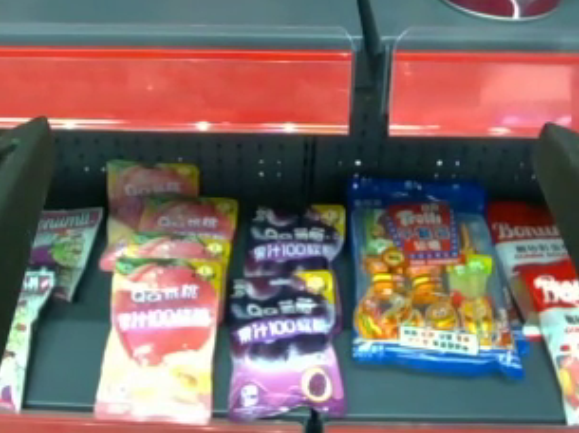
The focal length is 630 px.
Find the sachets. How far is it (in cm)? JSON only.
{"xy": [435, 283], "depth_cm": 64.3}
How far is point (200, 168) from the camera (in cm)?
75.0
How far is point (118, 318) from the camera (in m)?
0.62
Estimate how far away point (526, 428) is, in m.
0.58
